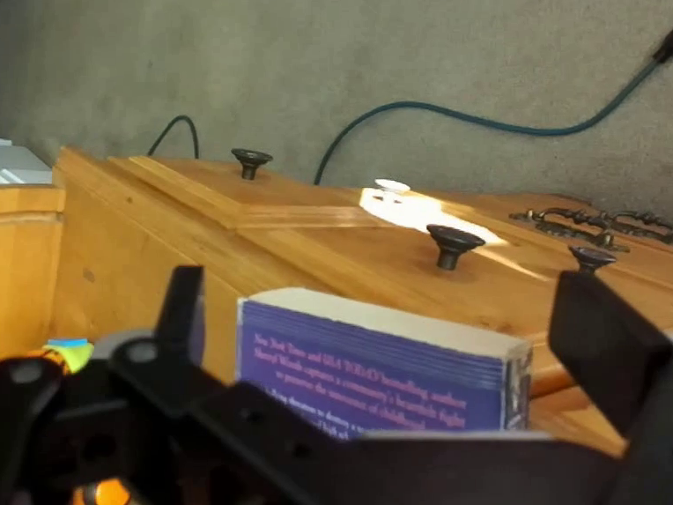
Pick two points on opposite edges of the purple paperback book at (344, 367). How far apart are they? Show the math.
Physical size ≈ 10.1 cm
Edges: (236, 343), (529, 410)
Apparent size = √((529 − 236)² + (410 − 343)²) = 301 px
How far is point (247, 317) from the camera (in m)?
0.233
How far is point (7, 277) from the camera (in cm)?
46.3
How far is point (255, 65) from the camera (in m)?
1.550
